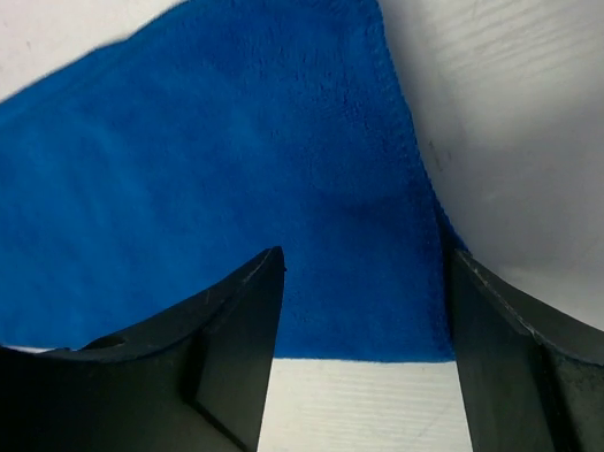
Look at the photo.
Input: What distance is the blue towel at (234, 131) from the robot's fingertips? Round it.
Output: 7 cm.
